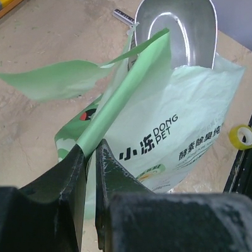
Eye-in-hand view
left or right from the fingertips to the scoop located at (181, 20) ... right
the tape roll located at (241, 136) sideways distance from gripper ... 27.9 cm right
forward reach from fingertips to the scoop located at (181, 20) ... 14.9 cm
